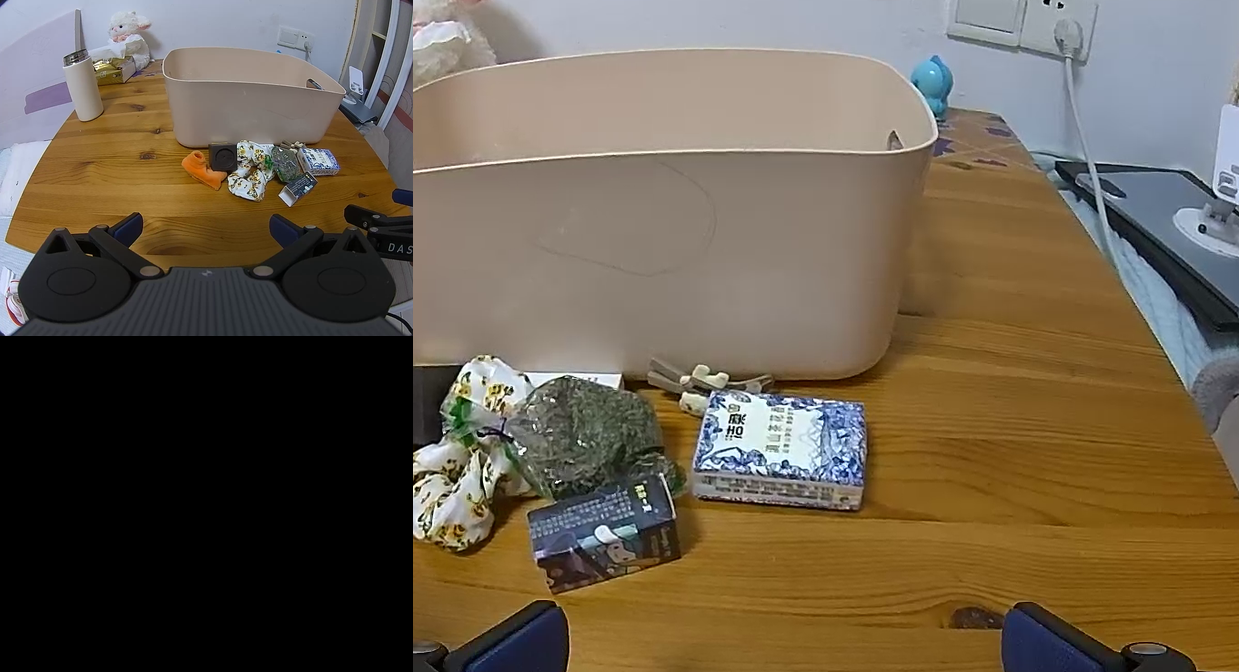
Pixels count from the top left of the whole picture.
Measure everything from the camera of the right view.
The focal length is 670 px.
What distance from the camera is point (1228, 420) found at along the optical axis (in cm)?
46.7

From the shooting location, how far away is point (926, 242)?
447 millimetres

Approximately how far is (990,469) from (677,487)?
12.9cm

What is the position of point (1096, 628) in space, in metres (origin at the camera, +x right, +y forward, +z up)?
(0.099, 0.213, -0.101)

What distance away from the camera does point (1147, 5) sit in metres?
0.679

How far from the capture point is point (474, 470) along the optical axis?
225mm

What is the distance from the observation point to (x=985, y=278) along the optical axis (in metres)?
0.415

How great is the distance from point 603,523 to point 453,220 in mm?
134

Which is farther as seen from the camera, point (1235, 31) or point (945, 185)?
point (1235, 31)

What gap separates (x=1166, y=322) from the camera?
550 millimetres

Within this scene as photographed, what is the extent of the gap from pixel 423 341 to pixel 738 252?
156mm

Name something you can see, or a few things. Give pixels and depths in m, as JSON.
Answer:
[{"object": "bin", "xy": [616, 241], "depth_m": 0.249}, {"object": "blue-and-white box", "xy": [780, 450], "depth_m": 0.246}, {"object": "dark box", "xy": [607, 533], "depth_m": 0.208}]

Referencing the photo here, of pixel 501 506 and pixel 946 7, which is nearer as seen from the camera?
pixel 501 506

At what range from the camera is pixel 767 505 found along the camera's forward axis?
9.91 inches

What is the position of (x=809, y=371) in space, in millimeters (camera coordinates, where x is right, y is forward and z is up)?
(-7, 299, -15)

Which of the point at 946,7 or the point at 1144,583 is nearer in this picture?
the point at 1144,583

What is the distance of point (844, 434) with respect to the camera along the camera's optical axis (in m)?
0.257

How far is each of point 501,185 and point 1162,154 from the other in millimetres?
809
